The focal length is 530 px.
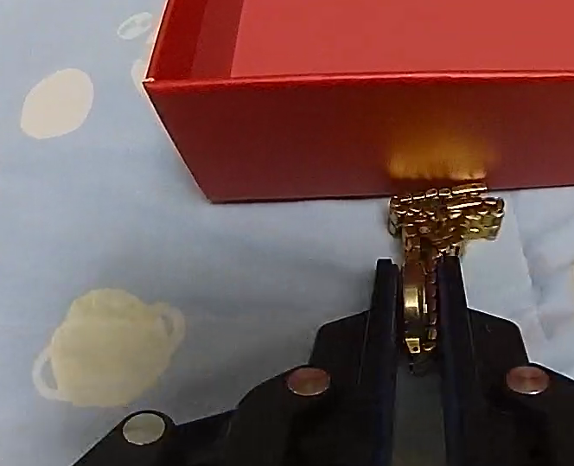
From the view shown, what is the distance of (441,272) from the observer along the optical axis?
11.1 cm

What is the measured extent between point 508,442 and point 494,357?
0.019 m

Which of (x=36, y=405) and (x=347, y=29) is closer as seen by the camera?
(x=36, y=405)

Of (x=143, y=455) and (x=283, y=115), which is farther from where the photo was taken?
(x=283, y=115)

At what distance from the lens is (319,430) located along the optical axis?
0.259 feet

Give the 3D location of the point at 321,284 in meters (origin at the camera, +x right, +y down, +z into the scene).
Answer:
(0.008, 0.013, 0.132)

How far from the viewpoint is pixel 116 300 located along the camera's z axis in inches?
5.42

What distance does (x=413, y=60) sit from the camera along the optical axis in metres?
0.155

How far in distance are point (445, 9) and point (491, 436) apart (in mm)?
141

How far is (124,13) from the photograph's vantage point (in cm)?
18.2

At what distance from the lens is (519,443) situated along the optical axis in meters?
0.069

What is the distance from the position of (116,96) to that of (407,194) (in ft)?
0.326

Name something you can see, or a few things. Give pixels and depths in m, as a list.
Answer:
- red box [549, 127]: 0.103 m
- gold watch [441, 231]: 0.125 m

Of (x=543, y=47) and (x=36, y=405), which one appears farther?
(x=543, y=47)

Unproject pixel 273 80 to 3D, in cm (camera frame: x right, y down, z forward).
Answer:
(-0.3, -2.7, 9.5)

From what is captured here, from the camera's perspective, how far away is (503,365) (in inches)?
3.30

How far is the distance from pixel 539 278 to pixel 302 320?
59 millimetres

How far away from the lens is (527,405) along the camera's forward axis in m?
0.072
